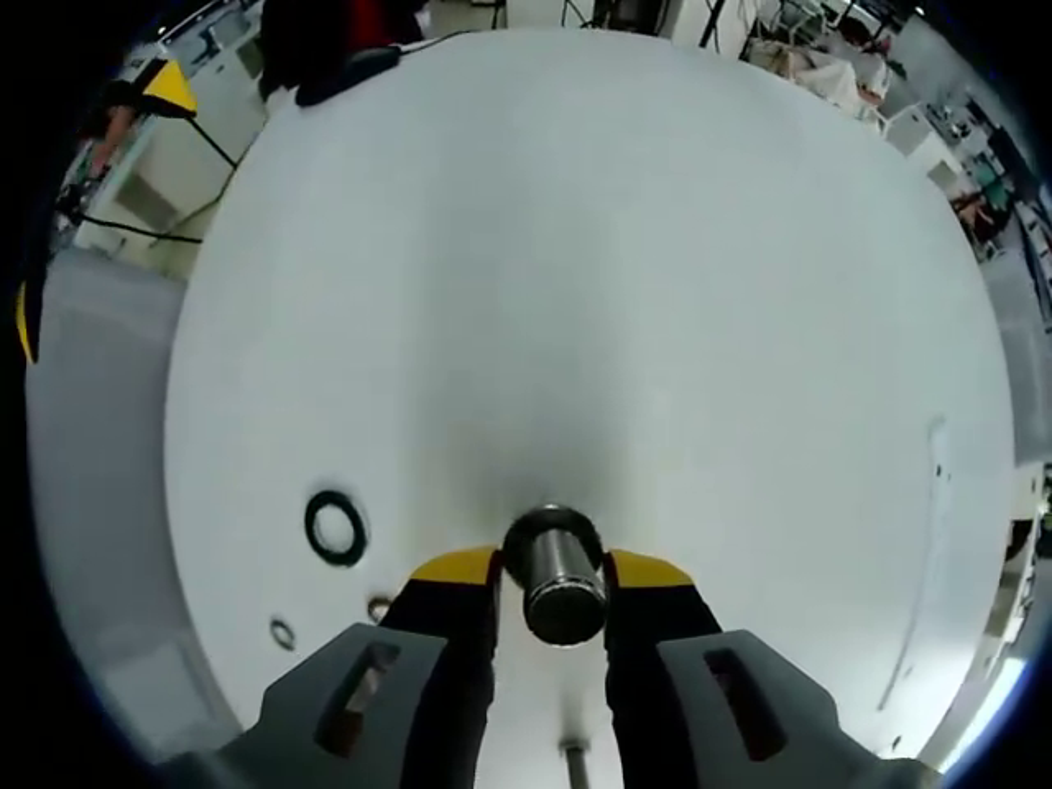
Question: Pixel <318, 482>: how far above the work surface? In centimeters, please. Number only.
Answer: 0.0

